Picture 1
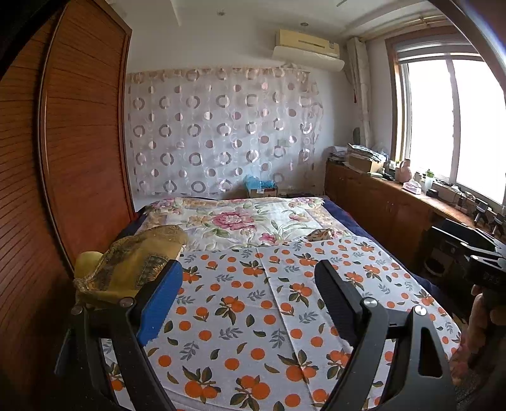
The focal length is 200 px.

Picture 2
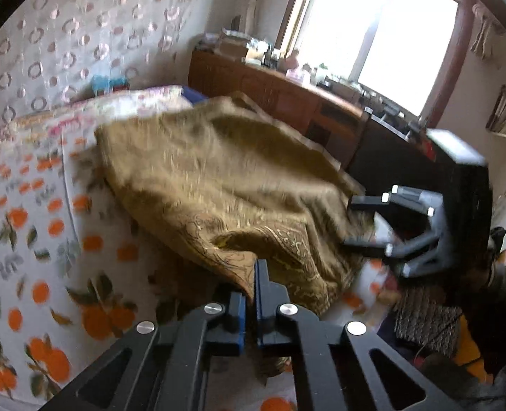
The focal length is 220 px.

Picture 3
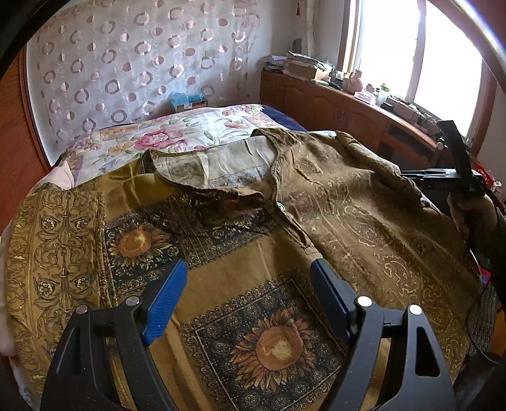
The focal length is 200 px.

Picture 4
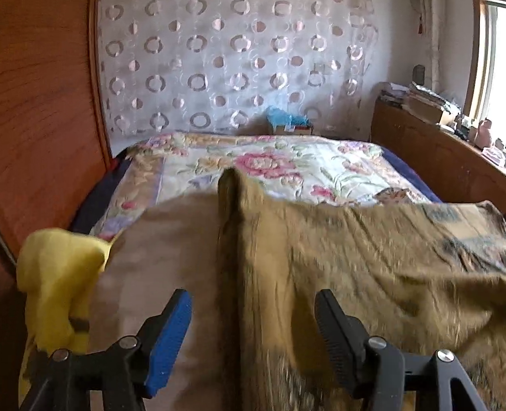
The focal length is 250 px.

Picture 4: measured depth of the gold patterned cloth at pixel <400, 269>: 0.22 m
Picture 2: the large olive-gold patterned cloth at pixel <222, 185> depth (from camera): 0.23 m
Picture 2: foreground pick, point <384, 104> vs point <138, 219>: Point <138, 219>
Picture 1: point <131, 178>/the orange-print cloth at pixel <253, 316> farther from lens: Point <131, 178>
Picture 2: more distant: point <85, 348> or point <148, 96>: Point <148, 96>
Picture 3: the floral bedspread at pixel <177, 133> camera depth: 0.94 m
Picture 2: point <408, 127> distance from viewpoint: 1.05 m
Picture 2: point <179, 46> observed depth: 1.66 m
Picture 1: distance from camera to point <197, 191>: 2.19 m
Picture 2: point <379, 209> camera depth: 0.22 m
